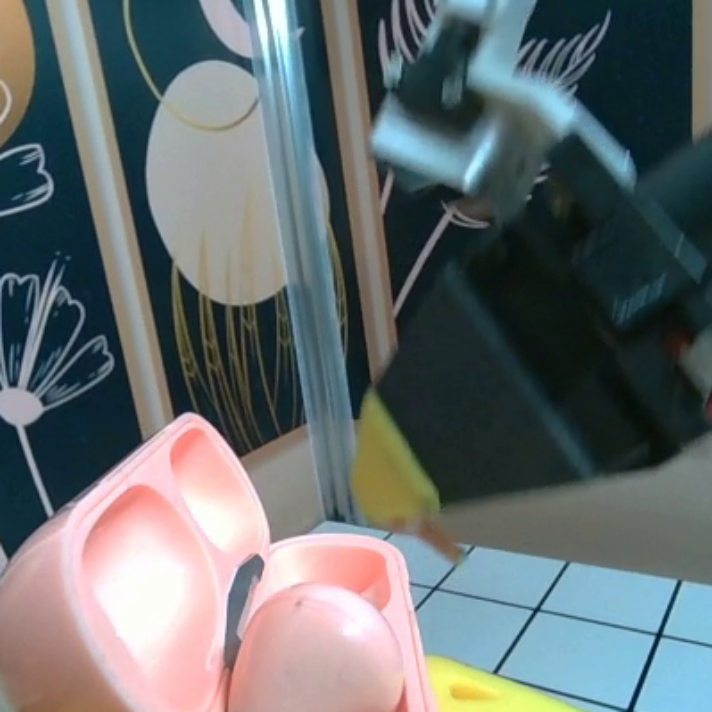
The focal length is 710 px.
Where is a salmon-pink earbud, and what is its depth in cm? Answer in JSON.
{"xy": [316, 677], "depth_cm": 5.8}
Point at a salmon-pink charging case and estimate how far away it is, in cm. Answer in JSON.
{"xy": [107, 620], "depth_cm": 5.8}
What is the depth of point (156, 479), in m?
0.078
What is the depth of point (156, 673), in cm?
6.1
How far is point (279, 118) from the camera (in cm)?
78.6
